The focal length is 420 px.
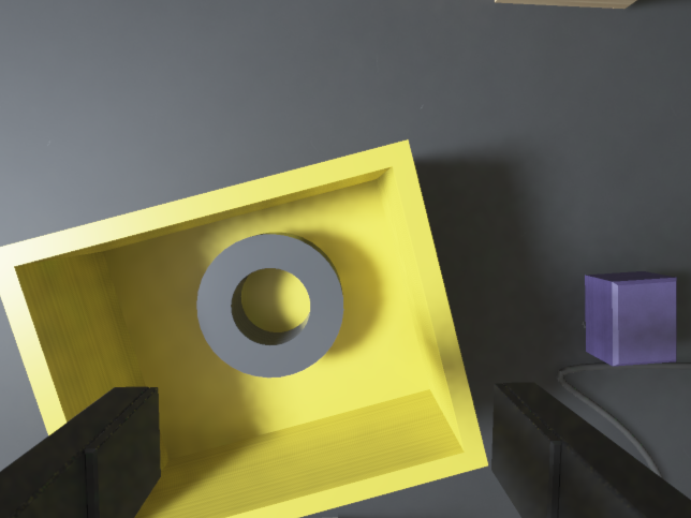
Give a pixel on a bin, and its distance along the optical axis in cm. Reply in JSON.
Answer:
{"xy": [226, 414], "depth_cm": 19.7}

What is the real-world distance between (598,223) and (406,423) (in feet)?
0.413

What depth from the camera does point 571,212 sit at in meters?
0.194

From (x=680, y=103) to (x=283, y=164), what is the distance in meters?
0.182

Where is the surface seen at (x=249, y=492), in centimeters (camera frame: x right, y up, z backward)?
(-3.5, -8.5, -15.7)

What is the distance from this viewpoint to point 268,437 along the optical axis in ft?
0.637

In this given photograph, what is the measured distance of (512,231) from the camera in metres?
0.194

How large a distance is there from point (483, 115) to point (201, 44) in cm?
12.8

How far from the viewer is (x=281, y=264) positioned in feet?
0.560

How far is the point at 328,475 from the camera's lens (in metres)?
0.154

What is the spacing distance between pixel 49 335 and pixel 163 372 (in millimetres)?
59

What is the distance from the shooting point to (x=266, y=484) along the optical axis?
15.9 cm

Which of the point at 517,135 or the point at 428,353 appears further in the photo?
the point at 517,135

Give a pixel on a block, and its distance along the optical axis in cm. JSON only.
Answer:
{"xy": [631, 317], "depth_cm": 17.7}

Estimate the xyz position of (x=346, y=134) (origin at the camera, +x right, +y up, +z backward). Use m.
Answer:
(0.000, 0.056, -0.187)

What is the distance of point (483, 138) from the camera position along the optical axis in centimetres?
18.9

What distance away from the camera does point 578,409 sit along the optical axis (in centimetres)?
20.4

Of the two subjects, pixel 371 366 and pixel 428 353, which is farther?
pixel 371 366
